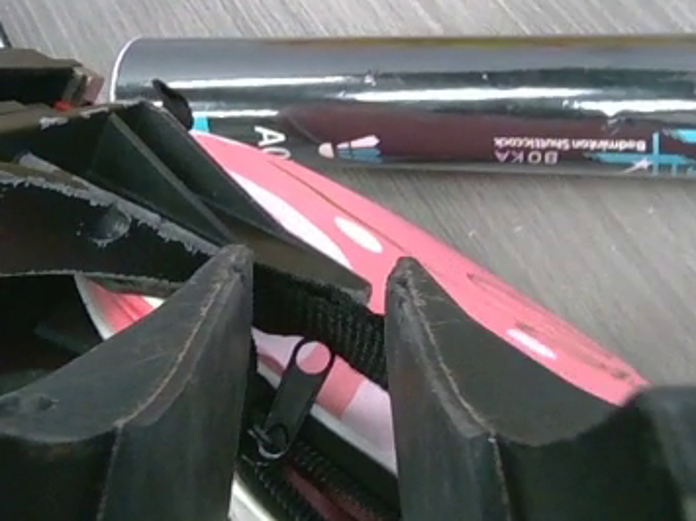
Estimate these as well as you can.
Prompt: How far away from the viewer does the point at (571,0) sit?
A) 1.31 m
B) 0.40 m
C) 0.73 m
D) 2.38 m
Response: B

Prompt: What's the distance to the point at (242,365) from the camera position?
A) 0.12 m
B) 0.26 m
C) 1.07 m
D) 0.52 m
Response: A

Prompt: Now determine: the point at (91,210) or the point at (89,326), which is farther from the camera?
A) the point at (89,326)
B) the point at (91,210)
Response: A

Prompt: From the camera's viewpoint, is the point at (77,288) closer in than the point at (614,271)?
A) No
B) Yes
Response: B

